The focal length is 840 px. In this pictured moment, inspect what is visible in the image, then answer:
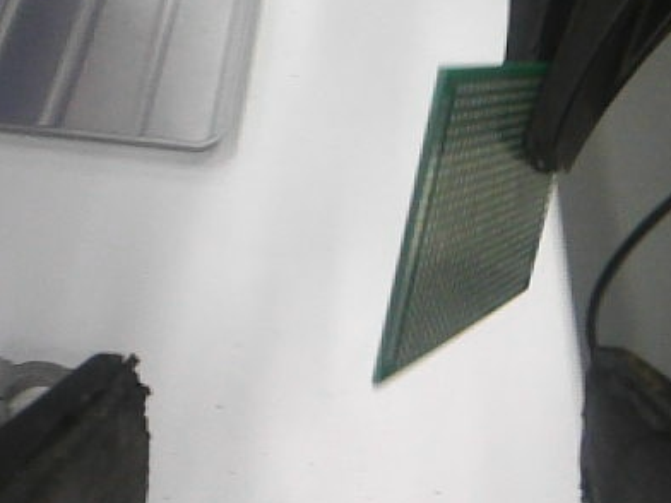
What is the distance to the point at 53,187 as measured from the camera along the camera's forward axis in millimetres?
439

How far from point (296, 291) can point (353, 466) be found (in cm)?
9.0

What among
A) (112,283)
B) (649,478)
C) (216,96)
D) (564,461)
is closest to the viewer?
(649,478)

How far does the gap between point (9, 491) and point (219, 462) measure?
29.3cm

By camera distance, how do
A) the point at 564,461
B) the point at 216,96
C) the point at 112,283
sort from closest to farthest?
1. the point at 564,461
2. the point at 112,283
3. the point at 216,96

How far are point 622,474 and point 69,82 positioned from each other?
0.435 meters

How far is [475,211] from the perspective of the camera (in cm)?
16.9

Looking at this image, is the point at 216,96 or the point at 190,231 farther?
the point at 216,96

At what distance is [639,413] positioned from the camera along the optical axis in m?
0.096

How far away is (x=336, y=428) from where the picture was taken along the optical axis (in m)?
0.377

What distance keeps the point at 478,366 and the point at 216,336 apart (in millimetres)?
124

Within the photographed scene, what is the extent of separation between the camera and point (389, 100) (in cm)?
48.7

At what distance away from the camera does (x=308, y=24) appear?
519mm

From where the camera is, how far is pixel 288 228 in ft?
1.423

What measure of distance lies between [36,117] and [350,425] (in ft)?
0.789

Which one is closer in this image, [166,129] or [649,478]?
[649,478]

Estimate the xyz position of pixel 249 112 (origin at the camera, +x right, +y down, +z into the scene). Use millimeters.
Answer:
(-49, -79, 476)

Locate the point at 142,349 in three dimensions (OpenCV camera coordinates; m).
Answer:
(-0.088, 0.045, 0.392)

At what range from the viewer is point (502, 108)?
0.163 metres

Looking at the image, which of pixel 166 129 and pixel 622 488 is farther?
pixel 166 129

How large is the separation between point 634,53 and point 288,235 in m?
0.264

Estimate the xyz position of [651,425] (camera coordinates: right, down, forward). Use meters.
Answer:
(0.035, 0.019, 0.093)

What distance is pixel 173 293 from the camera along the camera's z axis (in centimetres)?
40.9
